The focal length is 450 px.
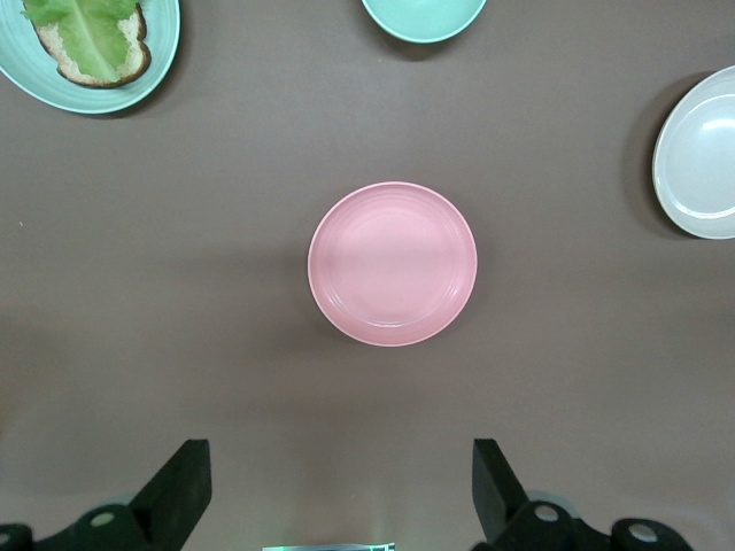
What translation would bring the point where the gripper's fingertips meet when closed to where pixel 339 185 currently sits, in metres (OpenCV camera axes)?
(-0.026, -0.172, 0.351)

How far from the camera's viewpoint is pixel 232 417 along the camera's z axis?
584 millimetres

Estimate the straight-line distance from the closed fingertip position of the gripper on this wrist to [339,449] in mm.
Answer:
475

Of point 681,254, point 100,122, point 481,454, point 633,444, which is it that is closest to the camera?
point 481,454

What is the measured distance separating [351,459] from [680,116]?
0.586 metres

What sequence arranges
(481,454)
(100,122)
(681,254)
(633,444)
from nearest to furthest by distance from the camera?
(481,454)
(100,122)
(681,254)
(633,444)

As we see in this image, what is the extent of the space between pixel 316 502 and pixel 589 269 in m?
0.488

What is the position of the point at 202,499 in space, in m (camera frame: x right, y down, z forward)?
(-0.055, 0.072, 0.144)

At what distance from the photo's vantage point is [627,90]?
505mm

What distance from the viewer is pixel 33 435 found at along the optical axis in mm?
574

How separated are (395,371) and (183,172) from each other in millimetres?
352

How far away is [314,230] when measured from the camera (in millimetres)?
527

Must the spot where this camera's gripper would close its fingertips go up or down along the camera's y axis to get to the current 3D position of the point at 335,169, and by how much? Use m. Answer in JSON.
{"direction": "up", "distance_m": 0.190}

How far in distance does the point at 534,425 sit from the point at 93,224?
61.8 cm

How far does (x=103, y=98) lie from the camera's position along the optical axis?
1.509 feet

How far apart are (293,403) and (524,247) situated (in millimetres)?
357

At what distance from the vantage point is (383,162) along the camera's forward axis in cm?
51.1

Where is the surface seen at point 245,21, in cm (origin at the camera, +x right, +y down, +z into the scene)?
(-13.2, -27.2, 46.3)

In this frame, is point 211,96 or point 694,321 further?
point 694,321

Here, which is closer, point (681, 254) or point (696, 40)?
point (696, 40)

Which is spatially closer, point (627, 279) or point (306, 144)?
point (306, 144)

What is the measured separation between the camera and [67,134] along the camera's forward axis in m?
0.480

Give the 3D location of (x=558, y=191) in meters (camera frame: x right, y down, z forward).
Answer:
(0.225, -0.107, 0.532)

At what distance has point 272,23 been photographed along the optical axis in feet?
1.525

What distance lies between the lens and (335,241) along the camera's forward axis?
1.733ft

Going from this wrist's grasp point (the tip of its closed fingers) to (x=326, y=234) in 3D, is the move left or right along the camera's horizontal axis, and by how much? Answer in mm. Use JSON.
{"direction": "left", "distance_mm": 41}

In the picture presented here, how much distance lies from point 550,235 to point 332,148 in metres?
0.284
